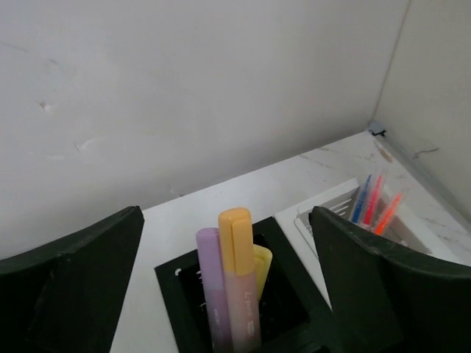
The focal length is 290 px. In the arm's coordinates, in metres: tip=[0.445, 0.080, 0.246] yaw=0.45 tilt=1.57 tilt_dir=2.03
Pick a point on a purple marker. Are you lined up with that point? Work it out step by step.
Purple marker: pixel (210, 257)
Going straight down, the gripper lands at: (230, 259)
Error right in the picture ≈ -0.016 m
Error up in the picture ≈ 0.006 m
Picture right, in the arm's axes = (cos(yaw), sin(yaw)) = (cos(0.45), sin(0.45)) = (0.900, 0.435)
Picture up, in the arm's axes = (-sin(yaw), cos(yaw)) = (-0.435, 0.900)
Move = error right × picture right + error up × picture up = -0.016 × (0.900, 0.435) + 0.006 × (-0.435, 0.900) = (-0.017, -0.002) m
Target = tip + move = (0.445, 0.080) + (-0.017, -0.002) = (0.428, 0.078) m
Distance to move = √((-0.017)² + (-0.002)²) = 0.017 m
Lined up (within 0.02 m)? 0.017 < 0.02, so yes
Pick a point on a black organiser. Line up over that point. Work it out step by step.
Black organiser: pixel (296, 323)
Going straight down, the gripper lands at: (230, 259)
Error right in the picture ≈ 0.048 m
Error up in the picture ≈ -0.030 m
Picture right, in the arm's axes = (cos(yaw), sin(yaw)) = (cos(0.45), sin(0.45)) = (0.900, 0.435)
Picture up, in the arm's axes = (-sin(yaw), cos(yaw)) = (-0.435, 0.900)
Move = error right × picture right + error up × picture up = 0.048 × (0.900, 0.435) + (-0.030) × (-0.435, 0.900) = (0.056, -0.006) m
Target = tip + move = (0.445, 0.080) + (0.056, -0.006) = (0.501, 0.074) m
Distance to move = √(0.056² + (-0.006)²) = 0.056 m
Already lined up (within 0.02 m)? 0.056 ≥ 0.02, so no
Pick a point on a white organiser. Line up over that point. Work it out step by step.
White organiser: pixel (406, 229)
Going straight down, the gripper lands at: (230, 259)
Error right in the picture ≈ 0.144 m
Error up in the picture ≈ 0.035 m
Picture right, in the arm's axes = (cos(yaw), sin(yaw)) = (cos(0.45), sin(0.45)) = (0.900, 0.435)
Picture up, in the arm's axes = (-sin(yaw), cos(yaw)) = (-0.435, 0.900)
Move = error right × picture right + error up × picture up = 0.144 × (0.900, 0.435) + 0.035 × (-0.435, 0.900) = (0.114, 0.094) m
Target = tip + move = (0.445, 0.080) + (0.114, 0.094) = (0.559, 0.174) m
Distance to move = √(0.114² + 0.094²) = 0.148 m
Already lined up (within 0.02 m)? 0.148 ≥ 0.02, so no
